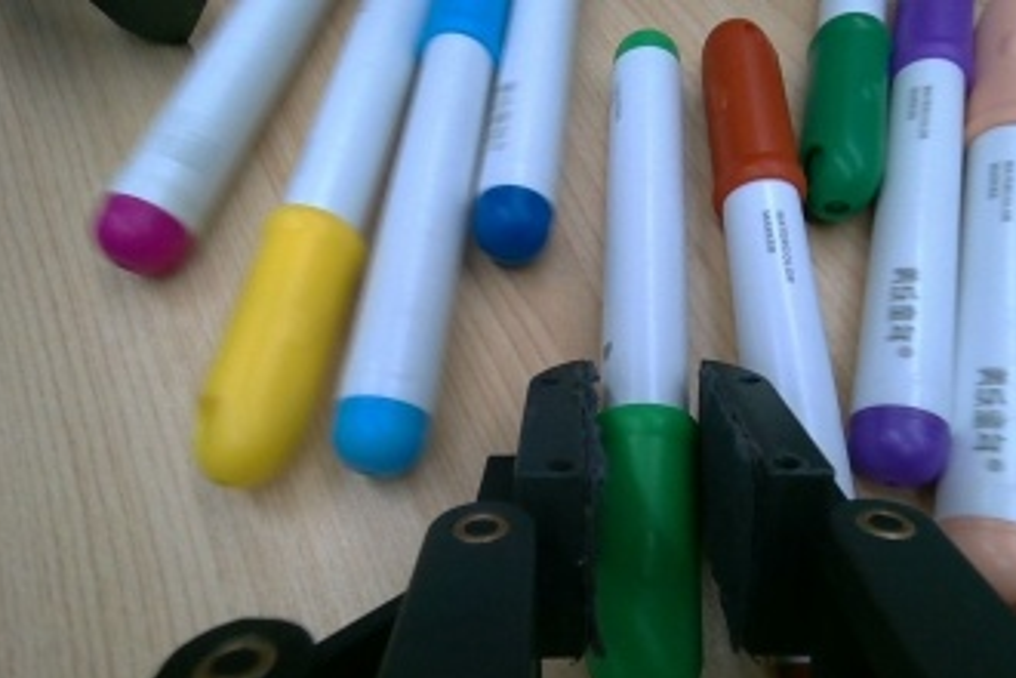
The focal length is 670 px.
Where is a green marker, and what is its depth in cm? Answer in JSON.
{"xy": [842, 137], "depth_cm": 13.0}
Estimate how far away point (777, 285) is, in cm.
11.6
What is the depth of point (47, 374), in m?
0.118
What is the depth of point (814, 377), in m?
0.109
